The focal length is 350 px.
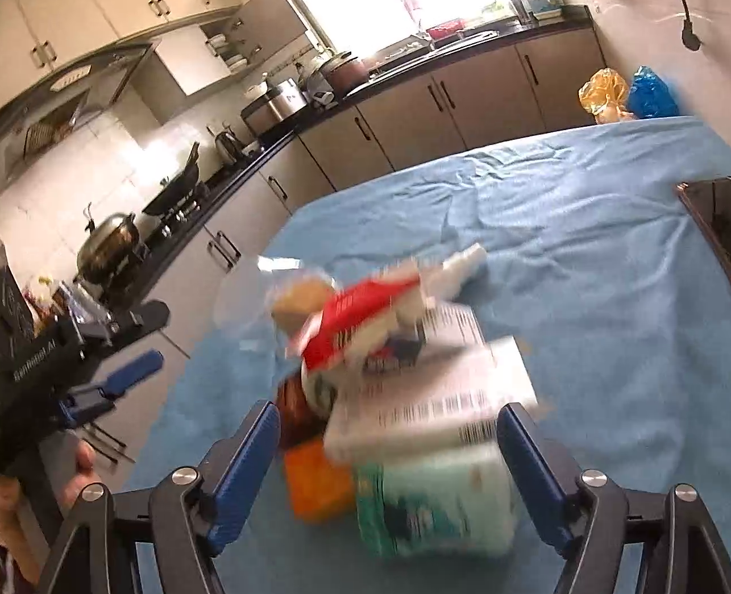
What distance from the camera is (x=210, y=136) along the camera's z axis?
175.4 cm

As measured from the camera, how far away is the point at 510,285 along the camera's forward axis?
0.254 metres

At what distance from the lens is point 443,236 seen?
0.348m

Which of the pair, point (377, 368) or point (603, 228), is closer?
point (377, 368)

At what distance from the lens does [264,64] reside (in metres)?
1.809

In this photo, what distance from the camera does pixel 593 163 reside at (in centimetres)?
30.3

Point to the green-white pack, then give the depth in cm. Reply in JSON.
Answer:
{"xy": [440, 500], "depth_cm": 13.5}

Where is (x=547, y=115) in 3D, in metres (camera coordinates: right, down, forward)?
(0.714, -0.741, 1.125)

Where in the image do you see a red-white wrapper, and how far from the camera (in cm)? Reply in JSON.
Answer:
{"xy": [360, 318], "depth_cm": 18.5}

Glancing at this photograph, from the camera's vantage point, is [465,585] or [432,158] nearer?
[465,585]

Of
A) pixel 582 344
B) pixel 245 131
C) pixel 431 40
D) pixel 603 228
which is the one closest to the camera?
pixel 582 344

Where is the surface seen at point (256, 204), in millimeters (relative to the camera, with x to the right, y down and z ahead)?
(-445, -376, 1343)

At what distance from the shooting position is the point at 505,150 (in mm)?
418

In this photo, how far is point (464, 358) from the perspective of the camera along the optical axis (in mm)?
189

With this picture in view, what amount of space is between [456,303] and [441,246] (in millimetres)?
84

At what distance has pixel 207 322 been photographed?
3.591ft

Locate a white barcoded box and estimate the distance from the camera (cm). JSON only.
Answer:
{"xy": [434, 391], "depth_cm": 17.7}

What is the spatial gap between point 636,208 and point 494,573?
29.9cm

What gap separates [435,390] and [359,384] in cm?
5.3

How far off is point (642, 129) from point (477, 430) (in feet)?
1.427
